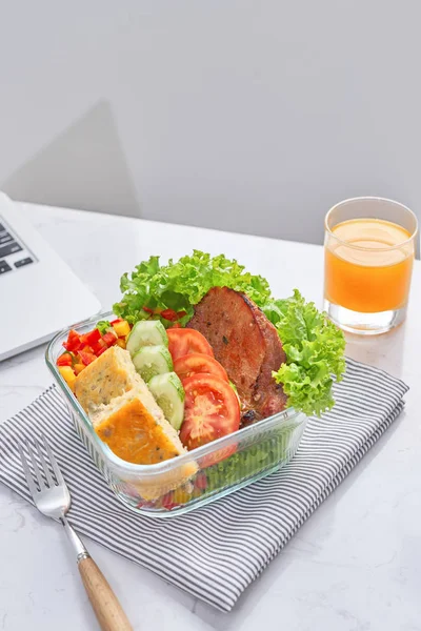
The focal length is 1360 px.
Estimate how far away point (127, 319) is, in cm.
104.2
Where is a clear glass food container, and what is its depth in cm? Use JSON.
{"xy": [191, 466], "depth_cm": 92.3}
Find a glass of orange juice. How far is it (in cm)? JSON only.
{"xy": [368, 263], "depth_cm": 107.7}
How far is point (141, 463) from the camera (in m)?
0.923
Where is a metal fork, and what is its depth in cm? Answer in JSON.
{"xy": [58, 508], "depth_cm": 97.0}
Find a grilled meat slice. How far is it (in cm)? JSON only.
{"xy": [243, 348], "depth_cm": 98.5}
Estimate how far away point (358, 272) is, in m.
1.078
